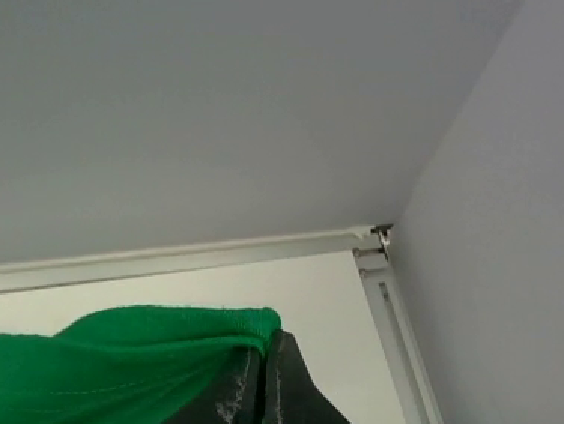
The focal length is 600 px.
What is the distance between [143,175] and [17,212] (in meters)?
0.129

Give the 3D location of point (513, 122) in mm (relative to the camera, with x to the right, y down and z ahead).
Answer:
(196, -75, 509)

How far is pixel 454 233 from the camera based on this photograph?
0.616 meters

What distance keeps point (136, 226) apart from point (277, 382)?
1.846 ft

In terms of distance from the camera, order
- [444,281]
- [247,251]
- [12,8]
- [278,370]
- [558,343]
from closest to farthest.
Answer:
1. [278,370]
2. [12,8]
3. [558,343]
4. [444,281]
5. [247,251]

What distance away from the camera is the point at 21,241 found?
2.031 feet

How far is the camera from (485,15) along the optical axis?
1.616 feet

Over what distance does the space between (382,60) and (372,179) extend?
7.11 inches

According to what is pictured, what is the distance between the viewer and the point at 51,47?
431 millimetres

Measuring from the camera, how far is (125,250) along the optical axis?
0.681 metres

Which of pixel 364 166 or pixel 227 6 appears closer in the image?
pixel 227 6

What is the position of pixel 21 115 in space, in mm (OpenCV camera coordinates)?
(-205, -76, 477)

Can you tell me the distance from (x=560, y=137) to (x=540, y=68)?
0.058 metres

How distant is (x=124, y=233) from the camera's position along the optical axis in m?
0.651

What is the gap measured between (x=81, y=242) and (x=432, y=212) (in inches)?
15.16

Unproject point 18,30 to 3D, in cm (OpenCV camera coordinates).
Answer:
(-17.8, -12.1, 41.3)

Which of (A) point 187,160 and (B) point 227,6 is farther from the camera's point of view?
(A) point 187,160

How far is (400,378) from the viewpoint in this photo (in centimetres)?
65.9

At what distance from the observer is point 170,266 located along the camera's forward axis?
0.683 m

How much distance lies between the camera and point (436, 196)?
0.650 metres

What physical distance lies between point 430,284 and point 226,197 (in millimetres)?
253

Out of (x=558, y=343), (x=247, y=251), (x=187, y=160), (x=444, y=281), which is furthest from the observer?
(x=247, y=251)

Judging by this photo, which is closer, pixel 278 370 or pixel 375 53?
pixel 278 370
